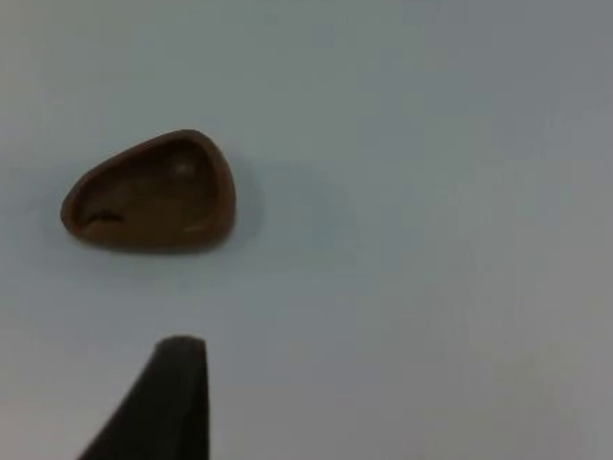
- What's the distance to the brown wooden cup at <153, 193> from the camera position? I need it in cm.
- 47.5 centimetres
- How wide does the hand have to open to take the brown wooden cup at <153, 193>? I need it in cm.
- 6.5 centimetres
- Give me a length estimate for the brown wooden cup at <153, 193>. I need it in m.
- 0.091 metres
